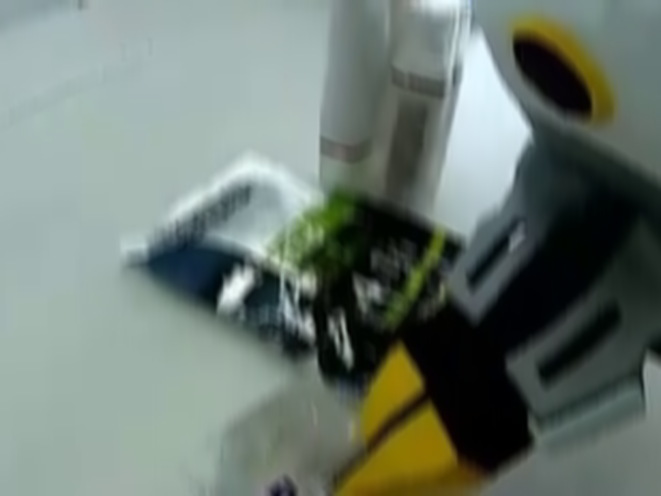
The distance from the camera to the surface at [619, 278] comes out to 10.1 cm.
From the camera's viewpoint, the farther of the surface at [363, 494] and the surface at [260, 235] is the surface at [260, 235].
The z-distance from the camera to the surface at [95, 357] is 16.8 cm.
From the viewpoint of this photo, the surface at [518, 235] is 13.7 cm away.
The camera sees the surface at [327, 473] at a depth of 13.9 cm.
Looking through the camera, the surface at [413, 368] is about 13.6 cm away.
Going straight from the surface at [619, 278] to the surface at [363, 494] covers 9.8 cm.
